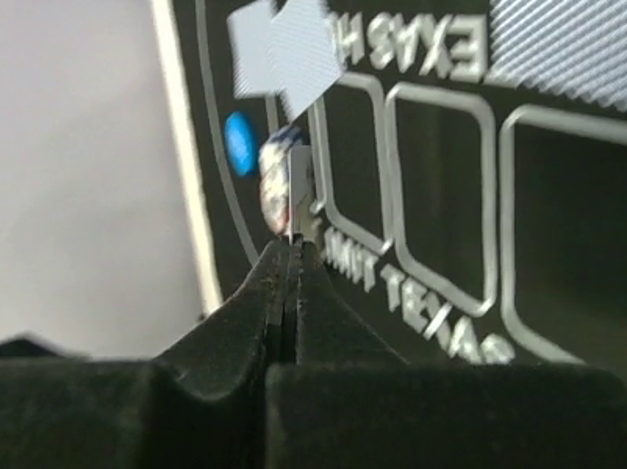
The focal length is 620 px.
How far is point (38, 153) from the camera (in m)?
0.732
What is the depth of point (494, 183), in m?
0.240
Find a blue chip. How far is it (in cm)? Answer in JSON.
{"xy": [240, 138], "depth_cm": 50.2}
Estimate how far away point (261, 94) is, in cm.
44.8
